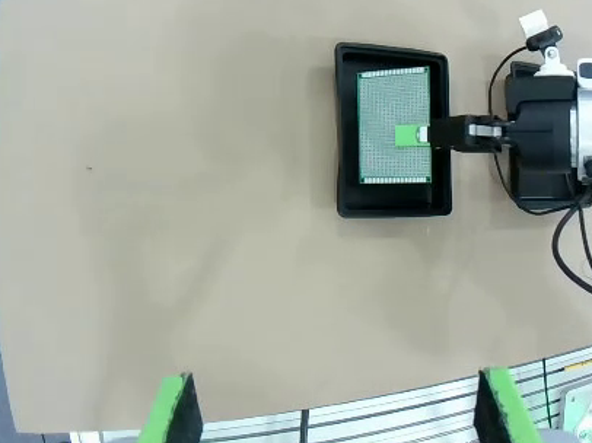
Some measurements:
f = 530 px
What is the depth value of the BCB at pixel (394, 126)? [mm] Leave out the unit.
528
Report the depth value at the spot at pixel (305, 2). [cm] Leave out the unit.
56
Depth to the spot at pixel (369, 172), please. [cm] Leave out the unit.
55
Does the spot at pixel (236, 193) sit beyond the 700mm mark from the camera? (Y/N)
N
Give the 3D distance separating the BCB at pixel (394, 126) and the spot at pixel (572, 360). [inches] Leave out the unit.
24
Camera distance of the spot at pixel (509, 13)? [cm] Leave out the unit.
64
